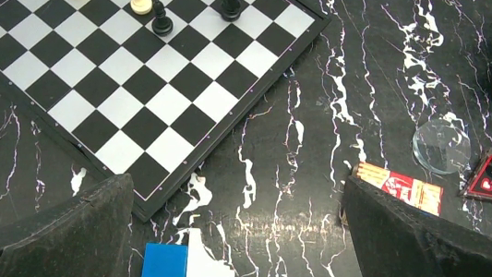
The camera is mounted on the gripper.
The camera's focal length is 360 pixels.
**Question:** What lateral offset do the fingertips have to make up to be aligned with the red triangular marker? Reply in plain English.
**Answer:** Just about 27.4 cm to the right.

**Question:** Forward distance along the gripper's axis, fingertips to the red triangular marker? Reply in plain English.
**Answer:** Close to 13.4 cm.

